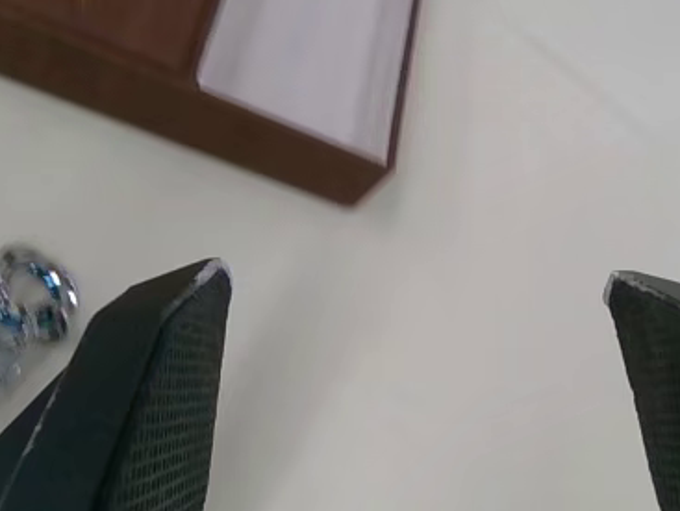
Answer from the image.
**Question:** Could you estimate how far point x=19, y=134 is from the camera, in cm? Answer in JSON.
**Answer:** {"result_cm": 19.7}

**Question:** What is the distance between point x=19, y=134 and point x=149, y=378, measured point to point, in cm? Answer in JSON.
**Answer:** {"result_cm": 15.2}

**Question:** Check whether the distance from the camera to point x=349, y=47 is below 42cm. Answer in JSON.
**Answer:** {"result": true}

